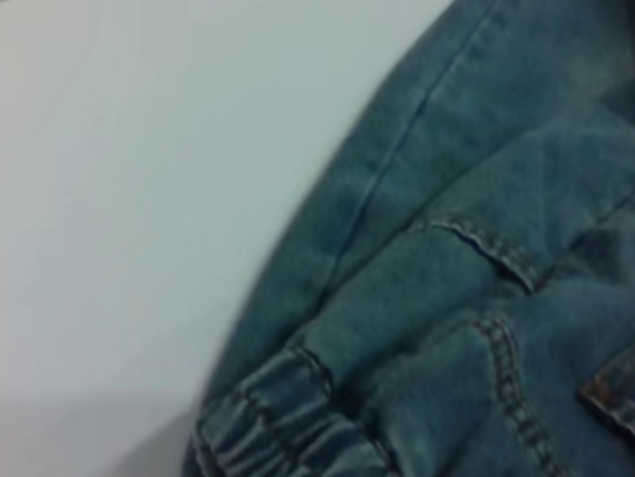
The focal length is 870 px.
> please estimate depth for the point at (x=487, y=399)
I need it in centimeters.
Around 27.4 cm.
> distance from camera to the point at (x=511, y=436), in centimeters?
Around 27.6 cm.
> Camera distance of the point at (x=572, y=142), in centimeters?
Around 35.7 cm.
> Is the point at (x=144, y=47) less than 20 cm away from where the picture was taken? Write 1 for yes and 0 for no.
0
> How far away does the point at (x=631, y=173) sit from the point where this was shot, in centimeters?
Around 35.5 cm.
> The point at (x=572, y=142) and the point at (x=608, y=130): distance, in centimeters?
Around 2.3 cm.
